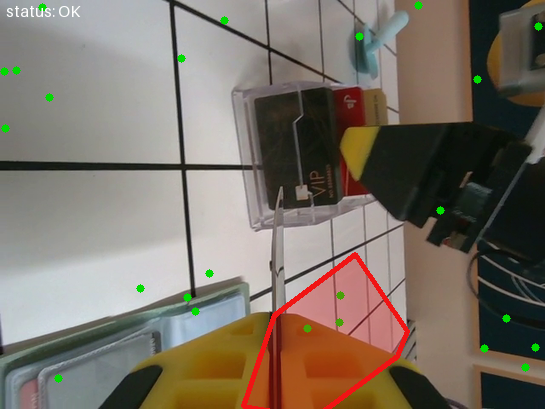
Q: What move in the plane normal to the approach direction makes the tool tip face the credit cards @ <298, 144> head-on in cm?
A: I'd say 1.8 centimeters right and 0.2 centimeters up.
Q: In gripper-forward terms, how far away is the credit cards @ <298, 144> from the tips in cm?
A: Approx. 17.6 centimeters.
